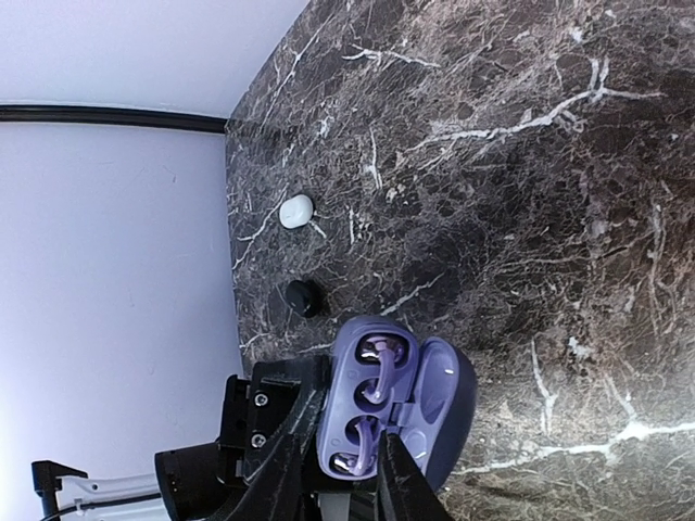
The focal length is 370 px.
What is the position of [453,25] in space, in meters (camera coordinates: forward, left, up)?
(0.278, -0.105, 0.213)

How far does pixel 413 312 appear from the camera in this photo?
33.6 centimetres

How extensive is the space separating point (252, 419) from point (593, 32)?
31.9 cm

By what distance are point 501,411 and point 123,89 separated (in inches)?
33.66

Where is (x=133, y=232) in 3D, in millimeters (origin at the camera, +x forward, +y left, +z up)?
(706, 432, 61)

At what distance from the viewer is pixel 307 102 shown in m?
0.490

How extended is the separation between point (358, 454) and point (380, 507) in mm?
39

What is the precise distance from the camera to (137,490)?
0.245m

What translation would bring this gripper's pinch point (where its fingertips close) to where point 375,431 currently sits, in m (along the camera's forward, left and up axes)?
(0.026, -0.013, -0.007)

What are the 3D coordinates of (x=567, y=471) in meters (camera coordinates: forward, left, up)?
(0.200, -0.164, -0.149)

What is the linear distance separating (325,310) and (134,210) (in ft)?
1.719

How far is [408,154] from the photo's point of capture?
33.7cm

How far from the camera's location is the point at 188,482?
0.672ft

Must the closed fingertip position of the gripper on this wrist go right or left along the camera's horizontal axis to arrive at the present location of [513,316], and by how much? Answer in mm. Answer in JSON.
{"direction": "right", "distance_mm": 128}

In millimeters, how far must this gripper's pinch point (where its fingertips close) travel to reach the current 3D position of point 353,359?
31

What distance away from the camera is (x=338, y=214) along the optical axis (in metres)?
0.433

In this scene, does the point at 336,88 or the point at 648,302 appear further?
the point at 336,88

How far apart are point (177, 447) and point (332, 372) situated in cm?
71.3

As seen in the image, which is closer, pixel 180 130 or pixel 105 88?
pixel 105 88

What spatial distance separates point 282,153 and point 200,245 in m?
0.343

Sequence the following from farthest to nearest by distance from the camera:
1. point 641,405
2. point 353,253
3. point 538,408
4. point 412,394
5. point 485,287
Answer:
1. point 353,253
2. point 485,287
3. point 538,408
4. point 641,405
5. point 412,394

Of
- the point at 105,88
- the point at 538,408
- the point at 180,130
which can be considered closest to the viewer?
the point at 538,408

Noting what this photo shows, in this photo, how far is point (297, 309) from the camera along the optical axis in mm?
473

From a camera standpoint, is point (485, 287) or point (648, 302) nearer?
point (648, 302)

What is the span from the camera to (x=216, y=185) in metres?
0.834

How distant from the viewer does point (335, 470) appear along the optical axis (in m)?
0.122

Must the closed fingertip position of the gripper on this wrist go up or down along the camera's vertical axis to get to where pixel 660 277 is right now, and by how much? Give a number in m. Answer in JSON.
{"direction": "up", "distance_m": 0.043}
